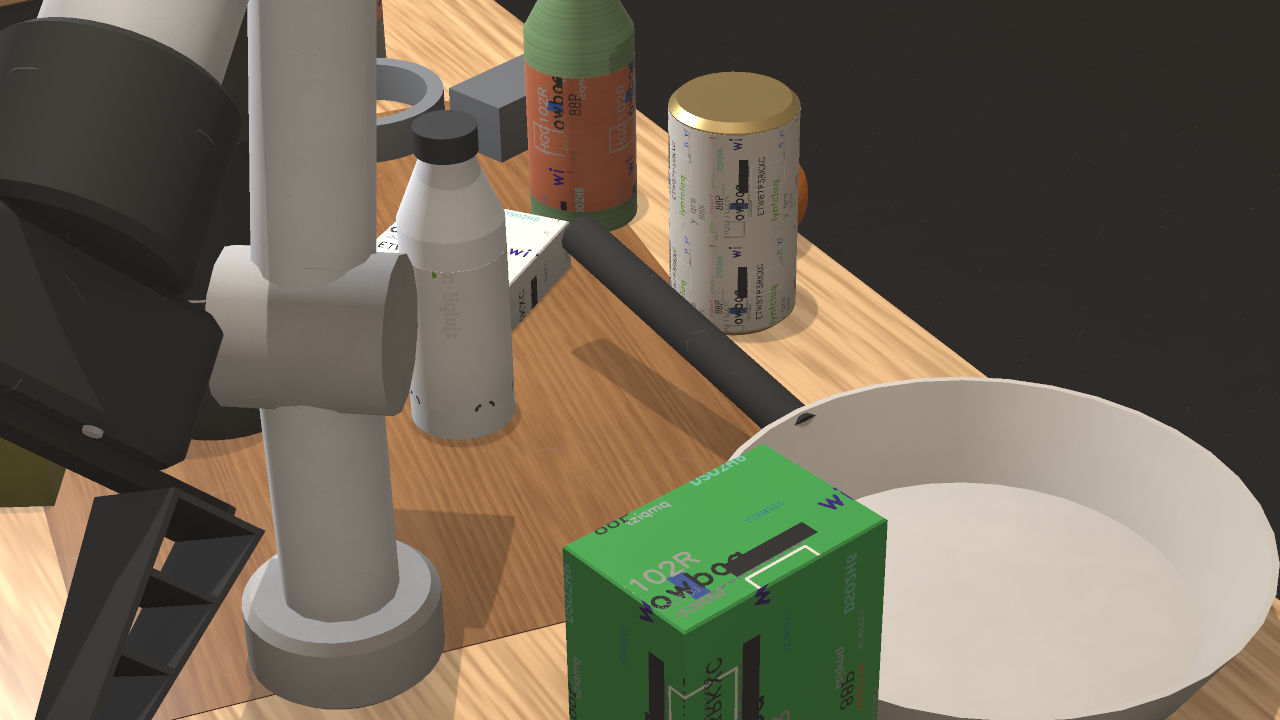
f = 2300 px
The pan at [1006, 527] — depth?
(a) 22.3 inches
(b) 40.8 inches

(b) 40.8 inches

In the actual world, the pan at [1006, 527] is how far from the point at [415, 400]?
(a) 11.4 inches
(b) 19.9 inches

(a) 11.4 inches

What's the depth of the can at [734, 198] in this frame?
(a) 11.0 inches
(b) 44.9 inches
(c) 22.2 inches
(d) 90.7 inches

(b) 44.9 inches

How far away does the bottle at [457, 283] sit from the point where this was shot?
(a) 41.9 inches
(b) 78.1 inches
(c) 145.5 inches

(a) 41.9 inches

